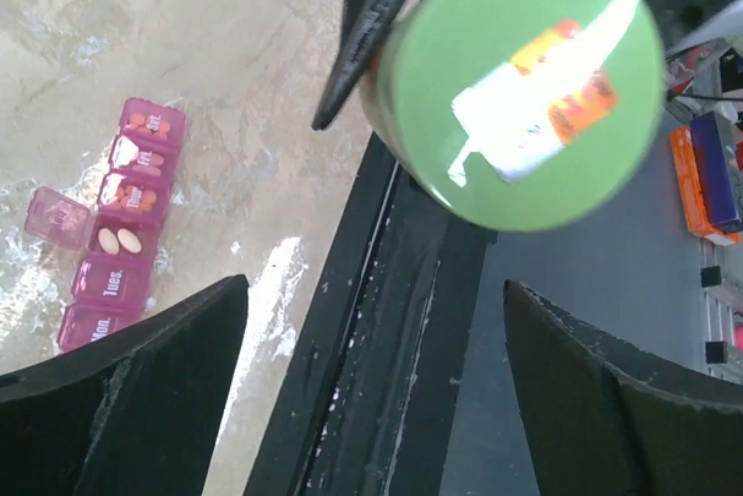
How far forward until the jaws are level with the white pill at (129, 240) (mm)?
113 mm from the fingertips.
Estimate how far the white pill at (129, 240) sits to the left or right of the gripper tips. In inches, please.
It comes to 6.7 in left.
